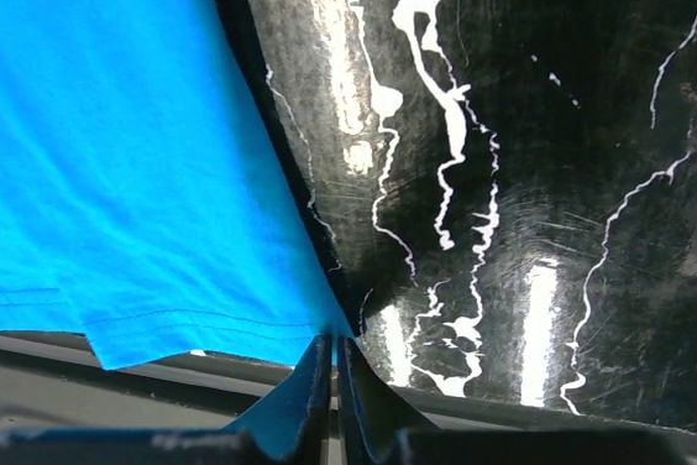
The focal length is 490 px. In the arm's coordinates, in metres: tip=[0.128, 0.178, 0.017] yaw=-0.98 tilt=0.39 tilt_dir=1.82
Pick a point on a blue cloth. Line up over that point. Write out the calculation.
Blue cloth: pixel (118, 209)
Going straight down, the gripper lands at: (333, 345)
Error right in the image ≈ -0.069 m
Error up in the image ≈ 0.034 m
Image right, in the arm's axes = (cos(yaw), sin(yaw)) = (cos(-0.98), sin(-0.98)) = (0.557, -0.830)
Image up, in the arm's axes = (-sin(yaw), cos(yaw)) = (0.830, 0.557)
Move = error right * image right + error up * image up = -0.069 * (0.557, -0.830) + 0.034 * (0.830, 0.557) = (-0.010, 0.076) m
New position = tip + move = (0.128, 0.178) + (-0.010, 0.076) = (0.118, 0.254) m
Length of the move = sqrt((-0.010)^2 + 0.076^2) = 0.077 m
Lined up already (within 0.02 m)? 0.077 >= 0.02, so no
